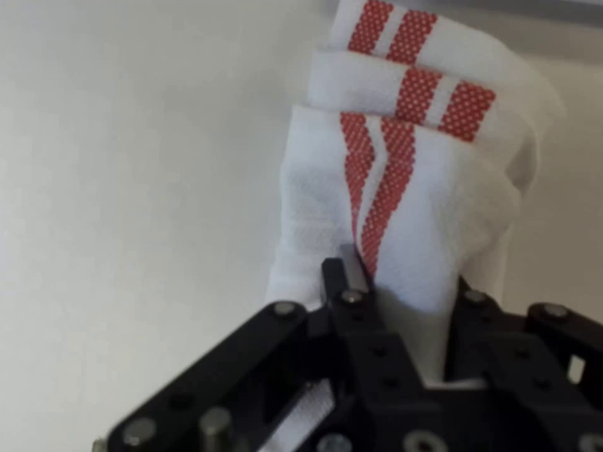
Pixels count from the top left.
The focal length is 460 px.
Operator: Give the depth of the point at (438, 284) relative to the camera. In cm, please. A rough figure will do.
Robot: Approximately 13 centimeters.
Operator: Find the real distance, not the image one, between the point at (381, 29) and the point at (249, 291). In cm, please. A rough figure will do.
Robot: Best guess: 11 centimeters.
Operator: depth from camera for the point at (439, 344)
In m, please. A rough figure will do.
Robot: The point at (439, 344) sits about 0.14 meters away.
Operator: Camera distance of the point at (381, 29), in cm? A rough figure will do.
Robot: Close to 16 centimeters.
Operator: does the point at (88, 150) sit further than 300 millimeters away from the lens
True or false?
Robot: False.
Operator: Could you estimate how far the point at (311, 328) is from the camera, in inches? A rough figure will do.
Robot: About 5 inches.
